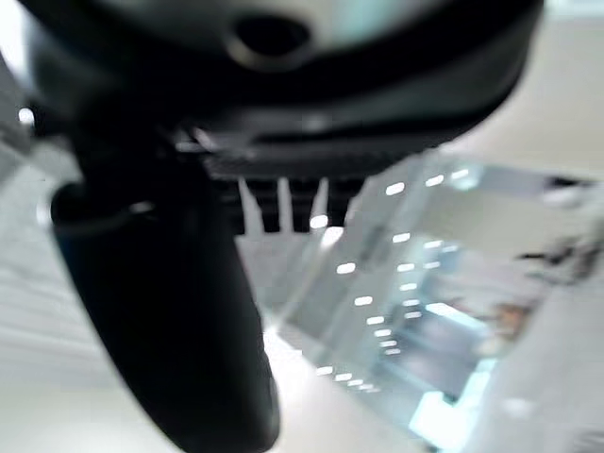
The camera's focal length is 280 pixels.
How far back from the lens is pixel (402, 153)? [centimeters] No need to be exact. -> 6
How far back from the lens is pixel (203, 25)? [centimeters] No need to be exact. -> 4
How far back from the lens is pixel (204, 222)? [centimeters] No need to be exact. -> 5
